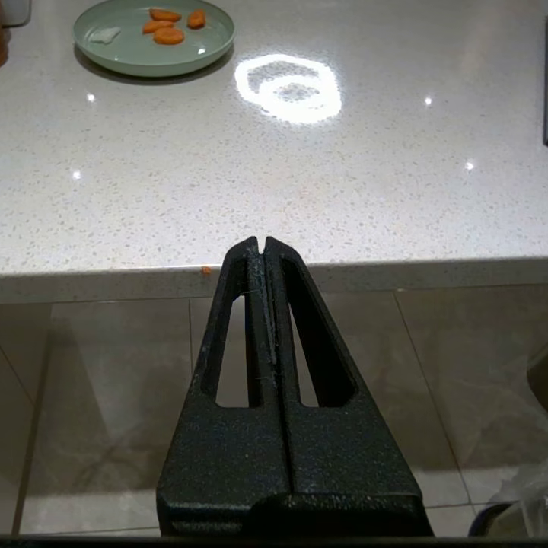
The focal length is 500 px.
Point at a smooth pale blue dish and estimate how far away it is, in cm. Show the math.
Position in the image: (132, 55)
Endpoints: (74, 38), (233, 38)
Size in the image = 233 - 74 = 159 px
Real size: about 18.9 cm
Distance = focal length * real size / size in the image = 500 * 18.9 / 159 = 59.4 cm
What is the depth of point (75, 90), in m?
0.55
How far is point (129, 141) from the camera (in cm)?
49.0
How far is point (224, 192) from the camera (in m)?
0.45
